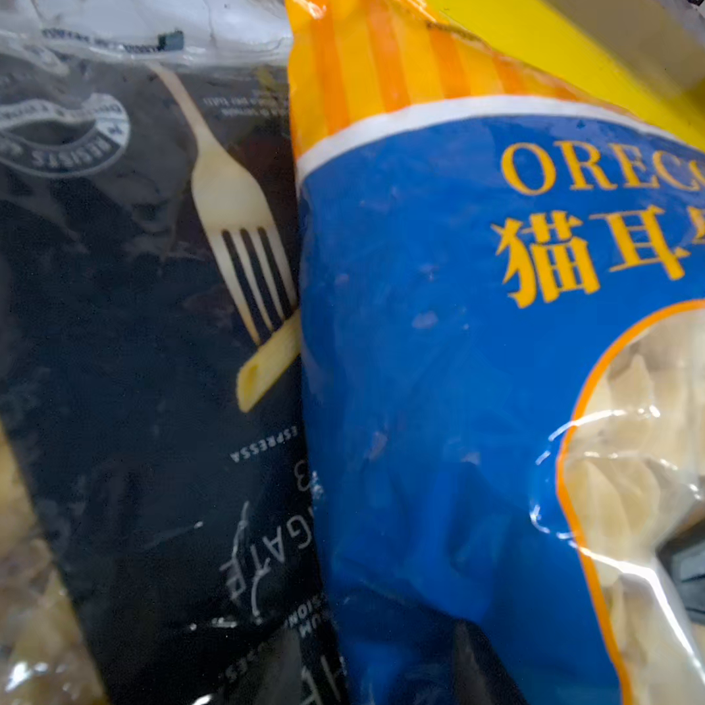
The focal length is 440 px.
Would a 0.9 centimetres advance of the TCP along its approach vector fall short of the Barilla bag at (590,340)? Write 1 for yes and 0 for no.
1

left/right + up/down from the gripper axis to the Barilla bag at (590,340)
Right 42 millimetres, then up 59 millimetres

